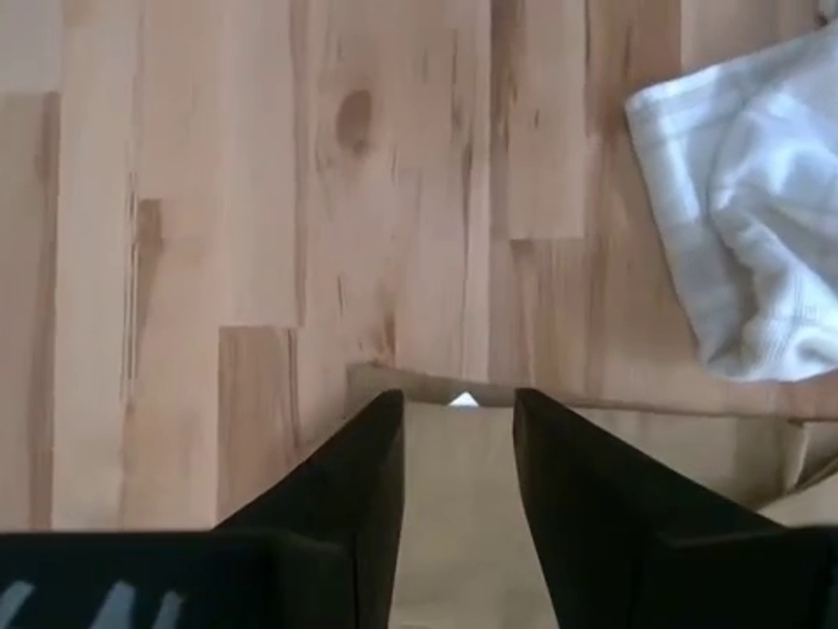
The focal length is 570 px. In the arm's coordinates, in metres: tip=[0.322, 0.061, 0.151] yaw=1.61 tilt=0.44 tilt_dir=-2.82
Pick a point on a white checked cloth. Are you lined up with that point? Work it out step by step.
White checked cloth: pixel (798, 140)
Going straight down, the gripper lands at: (477, 375)
Error right in the picture ≈ 0.134 m
Error up in the picture ≈ 0.100 m
Picture right, in the arm's axes = (cos(yaw), sin(yaw)) = (cos(1.61), sin(1.61)) = (-0.039, 0.999)
Picture up, in the arm's axes = (-sin(yaw), cos(yaw)) = (-0.999, -0.039)
Move = error right * picture right + error up * picture up = 0.134 * (-0.039, 0.999) + 0.100 * (-0.999, -0.039) = (-0.105, 0.130) m
Target = tip + move = (0.322, 0.061) + (-0.105, 0.130) = (0.217, 0.191) m
Length of the move = sqrt((-0.105)^2 + 0.130^2) = 0.167 m
Lined up (within 0.02 m)? 0.167 >= 0.02, so no
